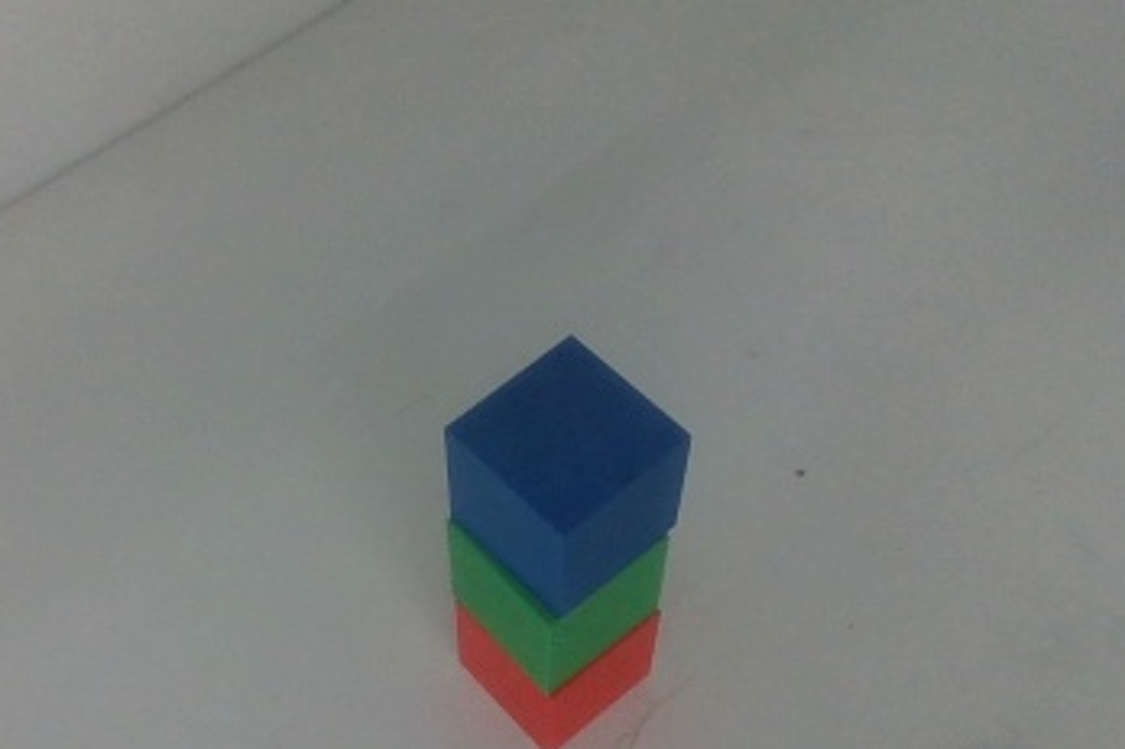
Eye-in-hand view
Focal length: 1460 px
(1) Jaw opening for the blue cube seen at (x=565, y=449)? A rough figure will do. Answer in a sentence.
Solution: A grasp on the blue cube seen at (x=565, y=449) requires a jaw opening of about 6 centimetres.
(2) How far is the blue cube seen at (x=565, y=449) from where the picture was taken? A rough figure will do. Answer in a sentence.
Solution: From where the picture was taken, the blue cube seen at (x=565, y=449) is about 40 centimetres away.
